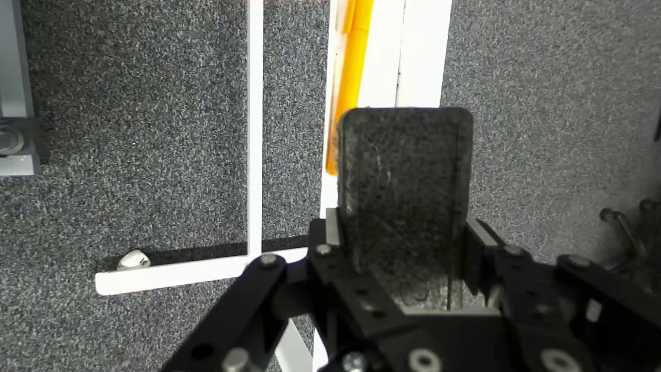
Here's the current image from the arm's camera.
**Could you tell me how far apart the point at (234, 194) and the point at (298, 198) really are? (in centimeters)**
It's about 20.3 centimeters.

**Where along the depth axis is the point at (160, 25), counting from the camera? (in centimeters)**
Close to 88.0 centimeters.

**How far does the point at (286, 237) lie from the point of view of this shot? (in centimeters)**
114.1 centimeters.

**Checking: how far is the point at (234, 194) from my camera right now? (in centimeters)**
The point at (234, 194) sits about 104.4 centimeters away.

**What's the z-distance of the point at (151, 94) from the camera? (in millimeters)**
Around 905 millimeters.

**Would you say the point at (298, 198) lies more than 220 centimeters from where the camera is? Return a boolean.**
False

